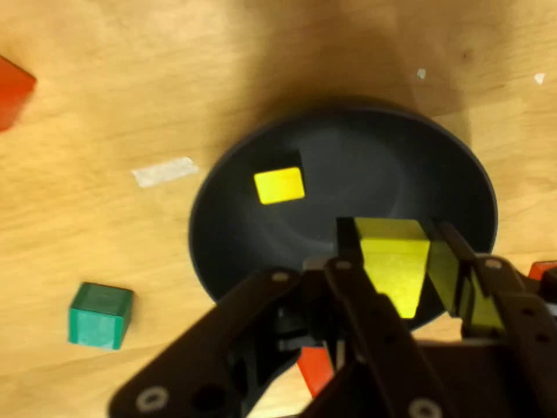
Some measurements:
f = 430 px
**Question:** Report the point-to-point distance between the green block located at <102, 302> and the black bowl located at <388, 167>. I need it in cm.
**Answer:** 23.2 cm

**Question:** I'm wondering whether the yellow block located at <280, 187> is less wide than 4 cm. True or false?
**Answer:** true

**Question:** How far back from the lens is the black bowl (cm)?
**Answer:** 28.0 cm

